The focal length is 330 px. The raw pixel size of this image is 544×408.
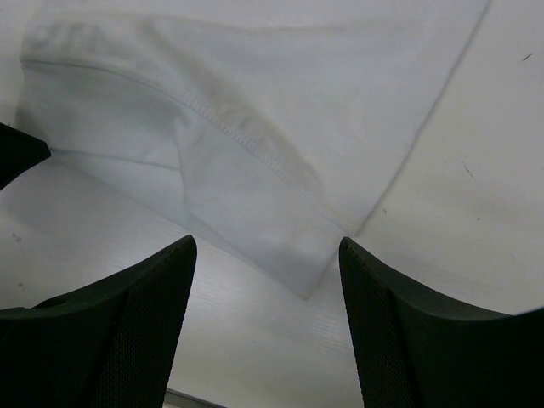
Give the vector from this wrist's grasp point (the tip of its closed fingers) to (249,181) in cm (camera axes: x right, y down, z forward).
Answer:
(-1.8, -3.5, 11.9)

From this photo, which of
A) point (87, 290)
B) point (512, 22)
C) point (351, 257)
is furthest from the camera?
point (512, 22)

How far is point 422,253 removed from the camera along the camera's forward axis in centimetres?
26.5

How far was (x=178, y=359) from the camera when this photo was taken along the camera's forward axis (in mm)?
275

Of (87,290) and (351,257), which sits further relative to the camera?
(351,257)

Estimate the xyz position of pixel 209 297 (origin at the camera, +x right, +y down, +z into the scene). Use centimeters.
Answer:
(-5.7, 7.8, 27.3)

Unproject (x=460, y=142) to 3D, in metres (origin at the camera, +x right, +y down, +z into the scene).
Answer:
(0.142, -0.047, 0.261)

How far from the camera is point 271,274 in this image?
10.63 inches

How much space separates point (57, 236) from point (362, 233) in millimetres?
252

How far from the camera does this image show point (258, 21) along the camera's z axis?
263 mm

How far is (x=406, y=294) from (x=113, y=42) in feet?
0.962

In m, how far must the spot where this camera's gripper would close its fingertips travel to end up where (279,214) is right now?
0.119

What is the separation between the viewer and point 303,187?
26.7 centimetres

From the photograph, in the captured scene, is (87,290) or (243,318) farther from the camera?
(243,318)

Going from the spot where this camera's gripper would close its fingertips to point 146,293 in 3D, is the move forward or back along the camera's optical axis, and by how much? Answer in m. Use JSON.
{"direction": "back", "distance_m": 0.055}

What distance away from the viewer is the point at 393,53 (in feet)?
0.854

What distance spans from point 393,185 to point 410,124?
0.050 meters

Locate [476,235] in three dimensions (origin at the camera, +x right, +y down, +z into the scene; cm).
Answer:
(15.6, 2.7, 26.3)

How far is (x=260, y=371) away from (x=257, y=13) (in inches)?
11.41

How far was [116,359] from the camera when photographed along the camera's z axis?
78 millimetres

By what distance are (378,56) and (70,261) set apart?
302mm

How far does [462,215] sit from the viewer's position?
26.3cm

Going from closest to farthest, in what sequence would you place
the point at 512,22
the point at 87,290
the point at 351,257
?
1. the point at 87,290
2. the point at 351,257
3. the point at 512,22

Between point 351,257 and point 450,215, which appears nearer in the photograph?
point 351,257

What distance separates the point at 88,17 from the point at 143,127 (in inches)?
3.95

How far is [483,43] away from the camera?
0.258 m

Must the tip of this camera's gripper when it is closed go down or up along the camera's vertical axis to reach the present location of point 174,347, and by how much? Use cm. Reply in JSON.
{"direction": "down", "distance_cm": 3.3}
